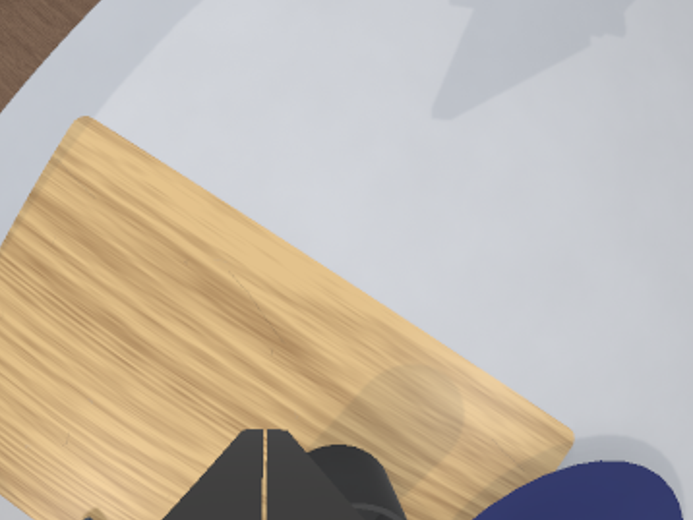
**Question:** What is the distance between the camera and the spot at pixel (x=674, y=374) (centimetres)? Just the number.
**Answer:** 33.9

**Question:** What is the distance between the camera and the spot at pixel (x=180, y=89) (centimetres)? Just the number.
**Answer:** 29.3

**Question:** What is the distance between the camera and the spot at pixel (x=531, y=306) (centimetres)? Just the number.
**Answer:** 32.2

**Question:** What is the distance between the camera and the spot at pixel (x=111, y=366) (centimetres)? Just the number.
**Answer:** 29.1

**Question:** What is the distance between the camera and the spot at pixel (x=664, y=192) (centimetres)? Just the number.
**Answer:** 33.4

